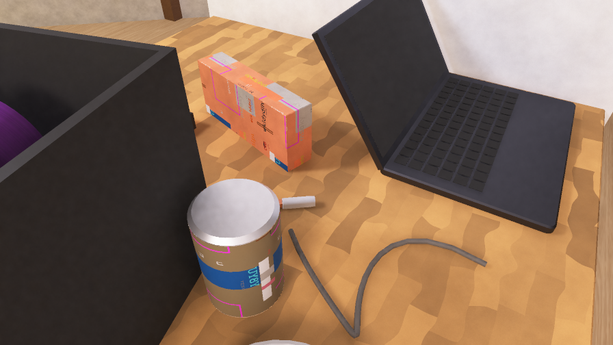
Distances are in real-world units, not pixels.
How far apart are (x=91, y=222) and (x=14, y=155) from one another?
11.3 centimetres

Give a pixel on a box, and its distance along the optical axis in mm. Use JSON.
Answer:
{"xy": [258, 109], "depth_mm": 507}

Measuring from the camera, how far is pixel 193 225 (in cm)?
30.9

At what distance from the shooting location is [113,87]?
0.809 ft

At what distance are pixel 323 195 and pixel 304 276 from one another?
118mm

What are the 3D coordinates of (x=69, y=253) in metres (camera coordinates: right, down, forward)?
(-0.135, 0.046, 0.230)

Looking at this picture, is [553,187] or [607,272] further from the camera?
[607,272]

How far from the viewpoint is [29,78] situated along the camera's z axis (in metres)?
0.344

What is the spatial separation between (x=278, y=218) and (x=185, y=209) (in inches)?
3.39

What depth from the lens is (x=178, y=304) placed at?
370mm

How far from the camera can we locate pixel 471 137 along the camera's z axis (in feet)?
1.840

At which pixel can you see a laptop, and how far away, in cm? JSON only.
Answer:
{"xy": [446, 116], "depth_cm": 59.8}

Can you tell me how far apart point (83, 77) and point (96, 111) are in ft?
0.395

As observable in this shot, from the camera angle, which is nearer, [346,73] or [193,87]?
[346,73]

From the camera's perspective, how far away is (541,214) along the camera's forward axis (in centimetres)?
45.1

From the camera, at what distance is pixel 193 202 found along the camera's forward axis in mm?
326

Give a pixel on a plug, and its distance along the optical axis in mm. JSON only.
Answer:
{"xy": [297, 202], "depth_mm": 465}

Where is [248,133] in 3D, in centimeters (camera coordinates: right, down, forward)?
(-8.1, -5.3, 55.8)

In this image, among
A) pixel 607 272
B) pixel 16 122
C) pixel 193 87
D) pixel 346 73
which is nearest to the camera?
pixel 16 122

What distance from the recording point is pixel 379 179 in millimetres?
512
